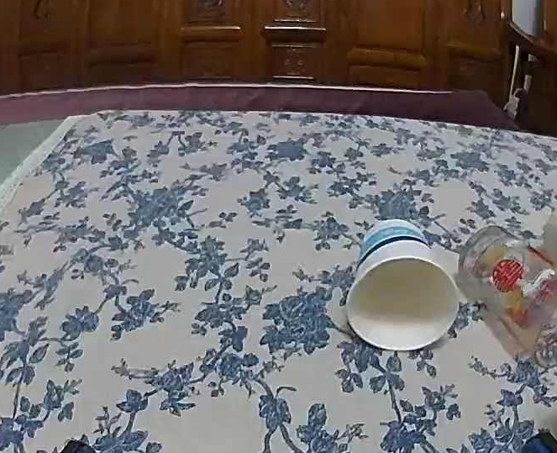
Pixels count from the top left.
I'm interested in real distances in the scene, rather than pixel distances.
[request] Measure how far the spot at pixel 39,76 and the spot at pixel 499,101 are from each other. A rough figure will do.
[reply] 1.3 m.
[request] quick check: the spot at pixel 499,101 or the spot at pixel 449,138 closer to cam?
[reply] The spot at pixel 449,138.
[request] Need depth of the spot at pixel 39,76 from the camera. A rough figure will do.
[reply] 1.3 m.
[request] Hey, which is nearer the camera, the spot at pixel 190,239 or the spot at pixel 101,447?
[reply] The spot at pixel 101,447.
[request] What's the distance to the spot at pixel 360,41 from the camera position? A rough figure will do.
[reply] 1.3 m.
